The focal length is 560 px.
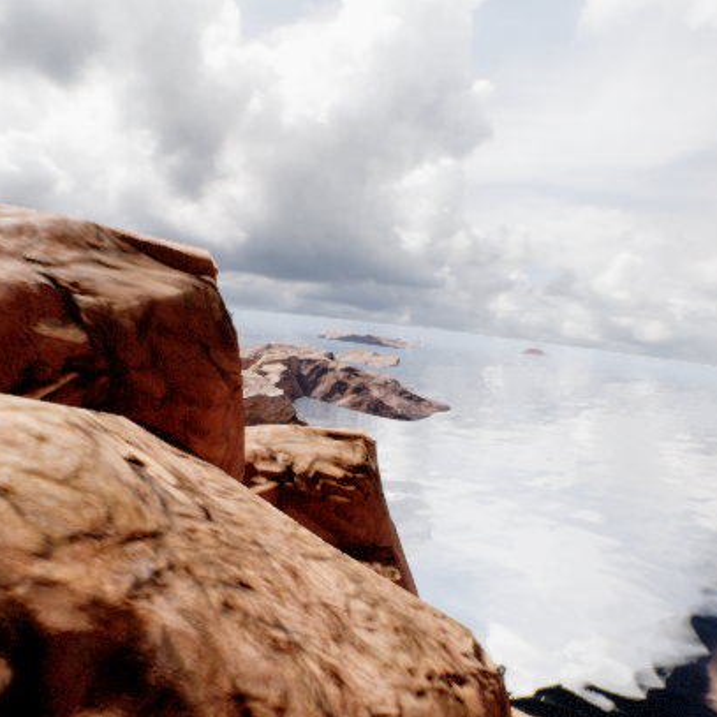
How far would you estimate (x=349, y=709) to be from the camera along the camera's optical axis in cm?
511

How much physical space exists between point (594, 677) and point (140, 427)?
47.5 meters

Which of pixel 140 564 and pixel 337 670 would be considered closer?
pixel 140 564

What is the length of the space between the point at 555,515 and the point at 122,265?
7838 centimetres

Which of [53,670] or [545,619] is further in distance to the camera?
[545,619]

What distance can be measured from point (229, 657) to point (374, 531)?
24922 mm

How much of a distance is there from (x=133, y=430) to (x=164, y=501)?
8.03 feet

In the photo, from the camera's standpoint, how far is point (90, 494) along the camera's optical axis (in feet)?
16.5

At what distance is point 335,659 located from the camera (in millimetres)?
5780

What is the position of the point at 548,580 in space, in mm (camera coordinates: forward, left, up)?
(59004, -20032, -23905)

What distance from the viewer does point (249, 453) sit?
2611 centimetres

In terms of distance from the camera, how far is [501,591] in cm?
5534

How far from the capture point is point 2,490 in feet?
13.2

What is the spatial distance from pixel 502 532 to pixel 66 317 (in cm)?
6911

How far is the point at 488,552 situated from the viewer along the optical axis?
6405 centimetres

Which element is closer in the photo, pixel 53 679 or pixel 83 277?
pixel 53 679

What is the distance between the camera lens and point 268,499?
80.6 feet

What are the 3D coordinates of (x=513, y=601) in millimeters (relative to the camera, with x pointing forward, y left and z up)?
(53563, -14939, -23922)

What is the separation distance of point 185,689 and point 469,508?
77834 mm

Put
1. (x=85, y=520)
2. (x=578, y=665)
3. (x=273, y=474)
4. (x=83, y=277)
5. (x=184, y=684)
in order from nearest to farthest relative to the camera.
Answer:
1. (x=184, y=684)
2. (x=85, y=520)
3. (x=83, y=277)
4. (x=273, y=474)
5. (x=578, y=665)

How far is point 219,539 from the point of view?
6.43 metres

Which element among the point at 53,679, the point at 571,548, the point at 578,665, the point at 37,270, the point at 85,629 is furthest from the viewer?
the point at 571,548

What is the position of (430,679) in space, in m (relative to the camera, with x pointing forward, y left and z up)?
(7.12, -0.95, -4.28)
